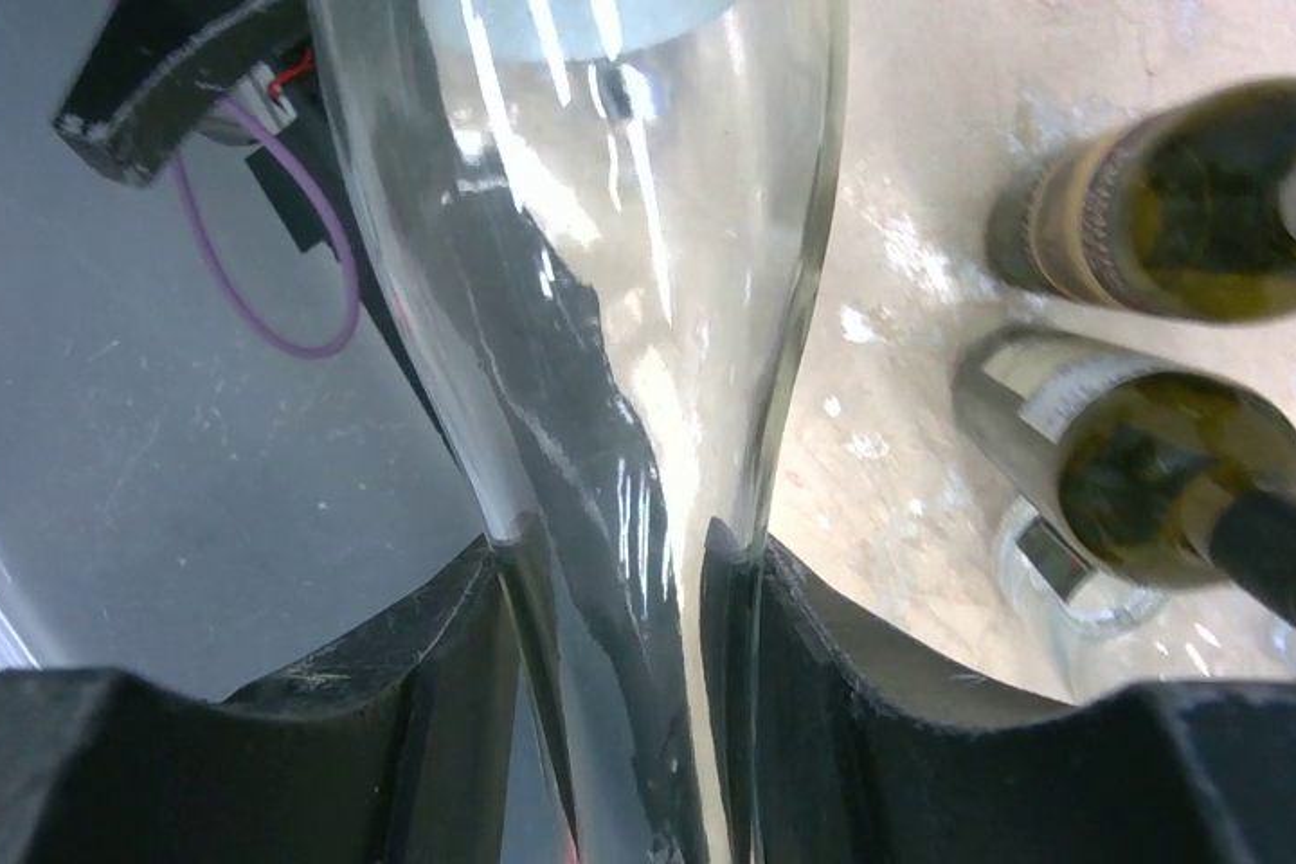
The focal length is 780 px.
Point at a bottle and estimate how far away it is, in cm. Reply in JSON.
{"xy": [1205, 216], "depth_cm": 22.7}
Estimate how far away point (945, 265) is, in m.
0.425
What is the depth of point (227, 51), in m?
0.160
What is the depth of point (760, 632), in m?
0.128
